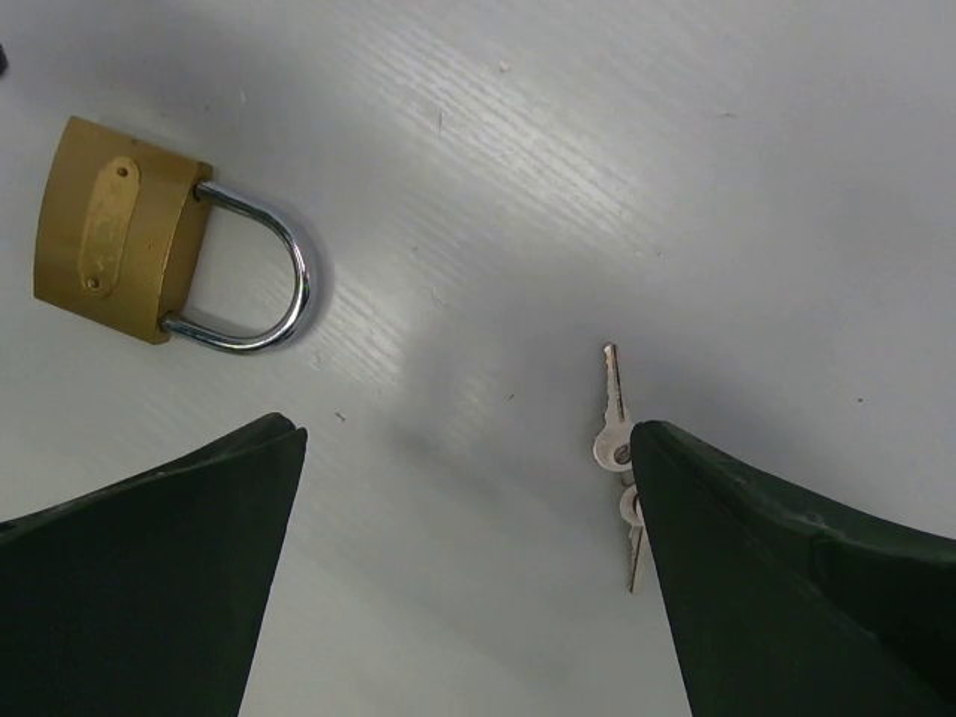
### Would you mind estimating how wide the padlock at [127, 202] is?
It's about 6.4 centimetres across.

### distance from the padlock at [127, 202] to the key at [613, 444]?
About 18.3 centimetres.

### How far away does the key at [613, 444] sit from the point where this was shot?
I'd say 20.0 centimetres.

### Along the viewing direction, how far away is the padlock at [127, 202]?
I'd say 19.5 centimetres.

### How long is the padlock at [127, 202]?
Best guess, 9.7 centimetres.

